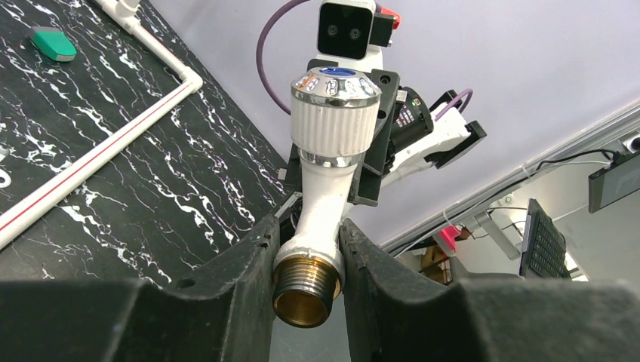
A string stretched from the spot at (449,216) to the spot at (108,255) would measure seventy-three centimetres.
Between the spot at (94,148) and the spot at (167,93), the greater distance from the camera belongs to the spot at (167,93).
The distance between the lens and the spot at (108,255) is forty-one centimetres.
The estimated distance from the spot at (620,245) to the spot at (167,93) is three hundred forty-four centimetres.
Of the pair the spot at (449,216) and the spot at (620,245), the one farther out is the spot at (620,245).
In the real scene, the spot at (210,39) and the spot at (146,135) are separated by forty-two centimetres, point to point.
